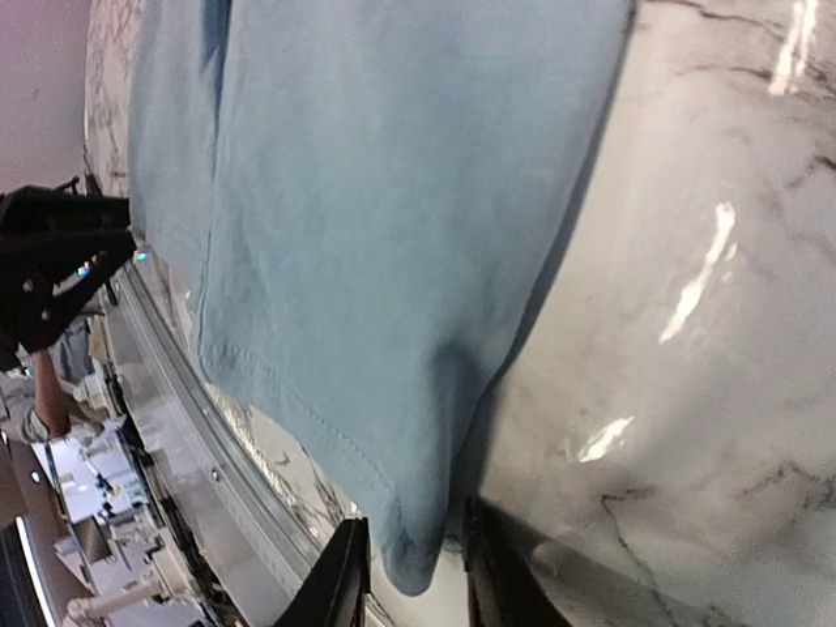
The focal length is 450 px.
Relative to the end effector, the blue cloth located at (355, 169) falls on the left.
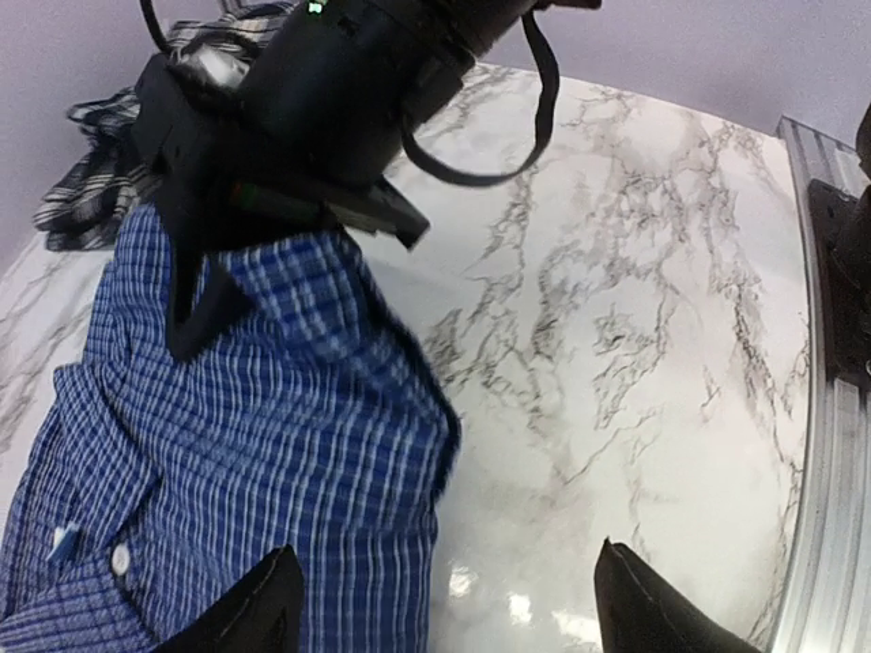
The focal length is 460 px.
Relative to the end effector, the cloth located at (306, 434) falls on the left.
